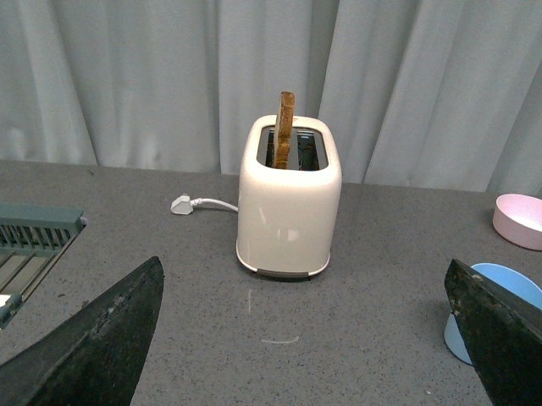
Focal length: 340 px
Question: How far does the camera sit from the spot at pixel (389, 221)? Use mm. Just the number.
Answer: 621

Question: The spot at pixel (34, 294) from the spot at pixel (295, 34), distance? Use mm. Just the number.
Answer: 559

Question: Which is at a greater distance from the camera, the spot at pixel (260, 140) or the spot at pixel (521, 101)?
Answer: spot at pixel (521, 101)

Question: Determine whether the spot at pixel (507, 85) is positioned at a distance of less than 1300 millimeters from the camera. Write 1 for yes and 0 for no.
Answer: 1

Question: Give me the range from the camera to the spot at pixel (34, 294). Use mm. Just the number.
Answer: 441

